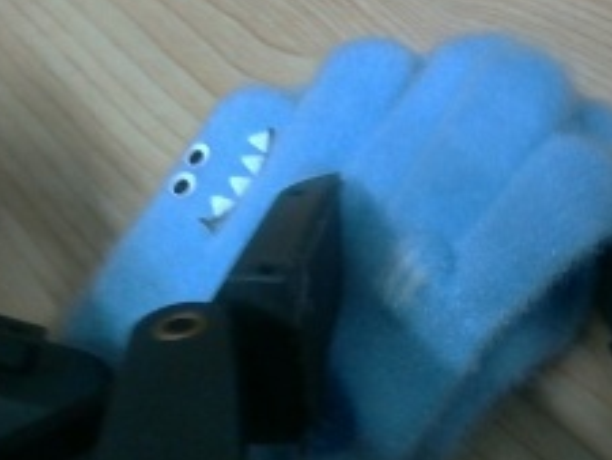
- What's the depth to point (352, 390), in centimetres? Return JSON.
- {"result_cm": 8.0}
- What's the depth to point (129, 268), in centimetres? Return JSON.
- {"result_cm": 10.5}
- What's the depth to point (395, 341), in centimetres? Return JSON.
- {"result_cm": 7.9}
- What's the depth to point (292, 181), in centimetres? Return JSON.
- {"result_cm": 10.1}
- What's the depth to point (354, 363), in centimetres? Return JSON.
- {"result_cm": 8.1}
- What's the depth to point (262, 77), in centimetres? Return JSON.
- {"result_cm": 14.9}
